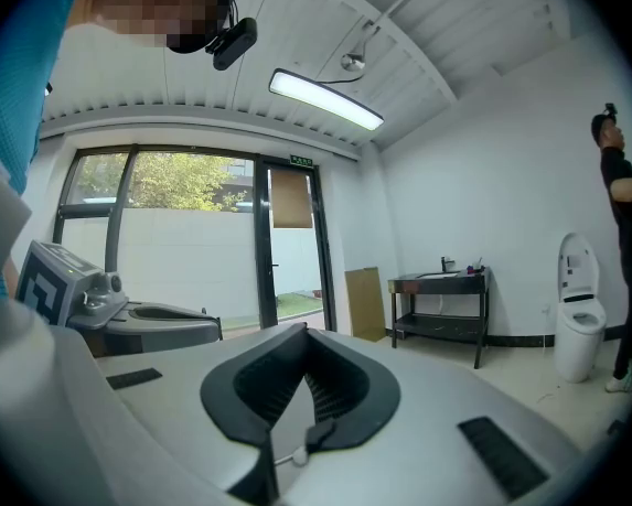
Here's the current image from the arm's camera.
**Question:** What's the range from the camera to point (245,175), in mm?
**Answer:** roughly 1906 millimetres

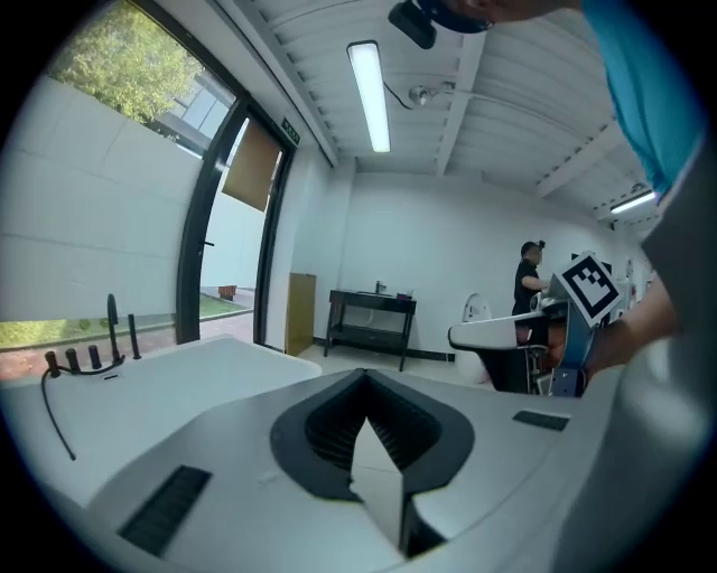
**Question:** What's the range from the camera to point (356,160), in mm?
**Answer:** roughly 2393 millimetres

